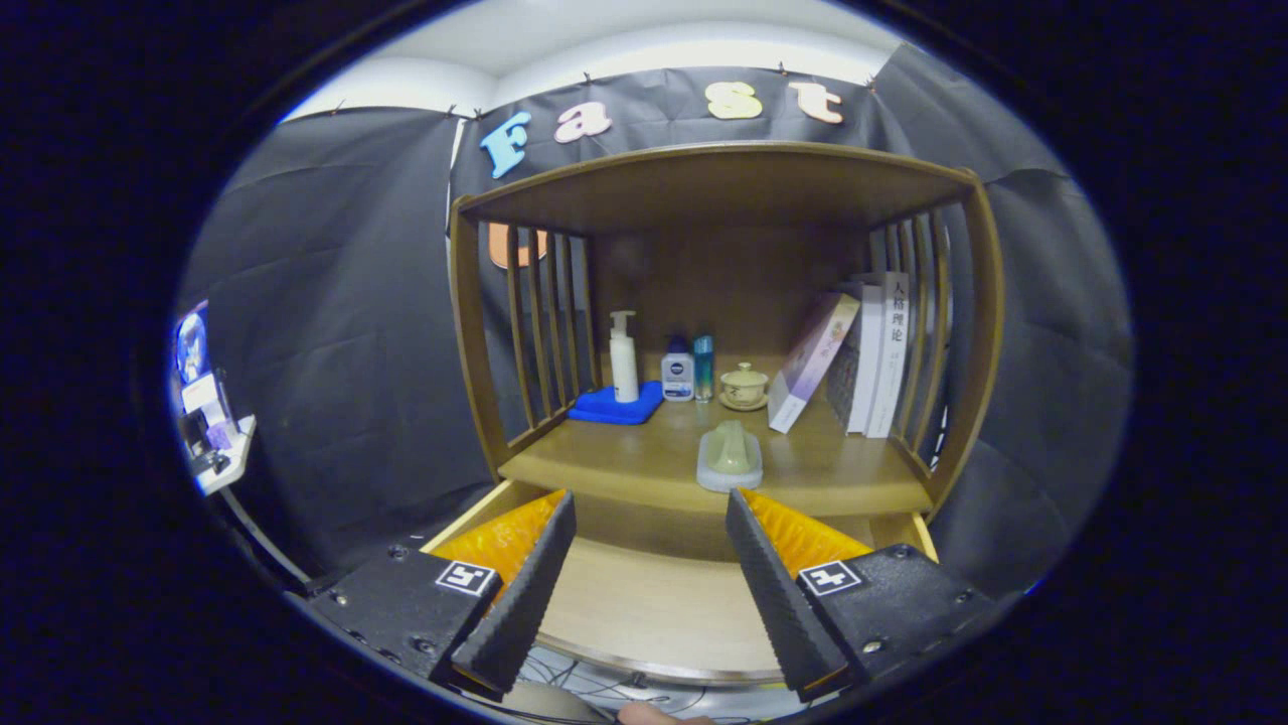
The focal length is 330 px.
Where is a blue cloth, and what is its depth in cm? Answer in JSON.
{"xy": [597, 409], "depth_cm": 54.6}
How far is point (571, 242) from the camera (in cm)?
57.8
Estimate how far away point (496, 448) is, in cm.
38.5
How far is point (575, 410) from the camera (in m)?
0.554
